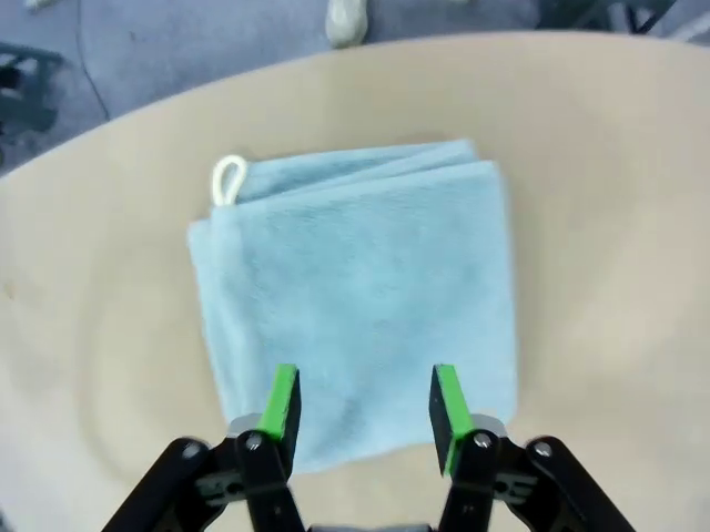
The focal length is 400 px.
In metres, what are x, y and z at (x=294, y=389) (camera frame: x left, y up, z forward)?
(0.021, -0.039, 0.132)

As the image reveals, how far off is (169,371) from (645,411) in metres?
0.366

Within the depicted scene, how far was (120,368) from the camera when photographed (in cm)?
27.0

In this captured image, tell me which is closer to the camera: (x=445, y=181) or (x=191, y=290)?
(x=445, y=181)

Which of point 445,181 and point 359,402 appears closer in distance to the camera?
point 445,181

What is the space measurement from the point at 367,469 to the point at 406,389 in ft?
0.241

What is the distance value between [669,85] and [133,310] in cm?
42.7

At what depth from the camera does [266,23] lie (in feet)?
3.417

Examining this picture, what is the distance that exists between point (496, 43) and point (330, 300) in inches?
7.67

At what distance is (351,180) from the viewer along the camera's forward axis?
226mm

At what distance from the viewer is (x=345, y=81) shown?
22.6cm

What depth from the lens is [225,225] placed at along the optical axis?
237 mm

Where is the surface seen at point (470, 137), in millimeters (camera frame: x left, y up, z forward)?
(-68, 82, 226)

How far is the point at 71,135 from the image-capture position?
1.143 meters

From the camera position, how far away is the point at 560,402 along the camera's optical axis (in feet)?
0.817

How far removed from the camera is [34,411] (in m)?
0.290

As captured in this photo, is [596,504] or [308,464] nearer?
[596,504]

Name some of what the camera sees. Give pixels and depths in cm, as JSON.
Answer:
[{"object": "folded towel", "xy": [355, 300], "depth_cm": 24.3}]
